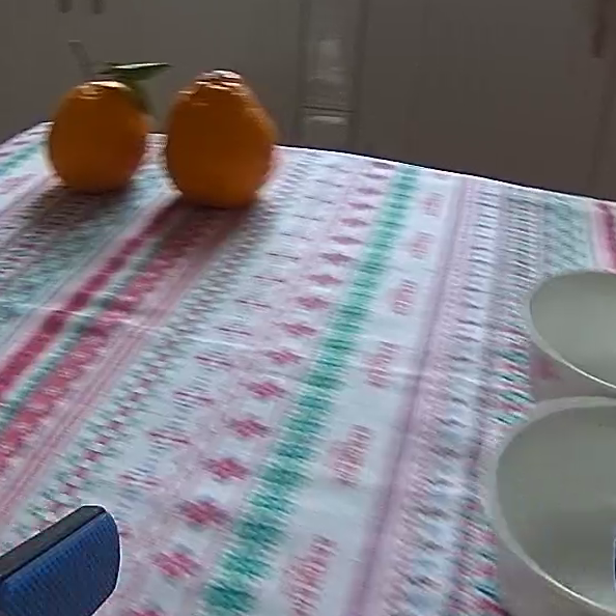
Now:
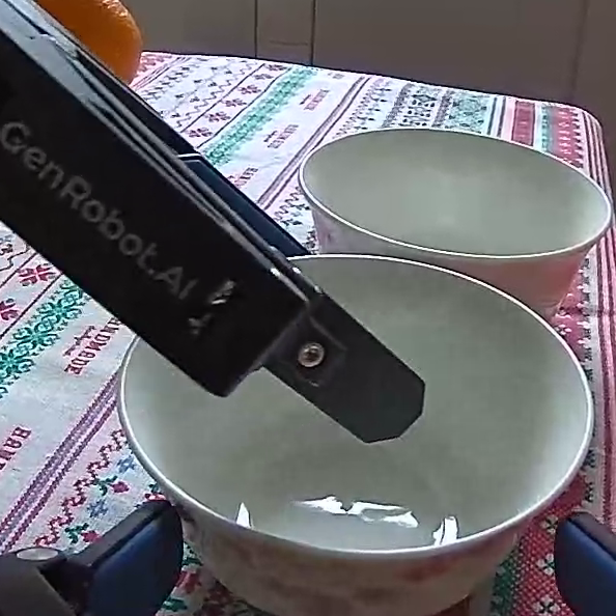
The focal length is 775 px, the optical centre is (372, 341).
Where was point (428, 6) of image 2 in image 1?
[467, 78]
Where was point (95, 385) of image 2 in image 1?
[368, 496]
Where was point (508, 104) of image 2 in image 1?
[591, 207]
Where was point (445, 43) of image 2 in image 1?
[481, 113]
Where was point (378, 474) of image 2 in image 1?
out of view
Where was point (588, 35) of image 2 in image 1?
[614, 108]
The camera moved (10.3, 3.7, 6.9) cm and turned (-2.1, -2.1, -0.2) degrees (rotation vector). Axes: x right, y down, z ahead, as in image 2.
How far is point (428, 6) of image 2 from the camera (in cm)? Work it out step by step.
In image 1: (467, 78)
Lens distortion: too large to triangulate
Depth by eye ≈ 101.2 cm
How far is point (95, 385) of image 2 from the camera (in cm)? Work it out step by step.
In image 1: (368, 496)
Lens distortion: too large to triangulate
Depth by eye ≈ 24.8 cm
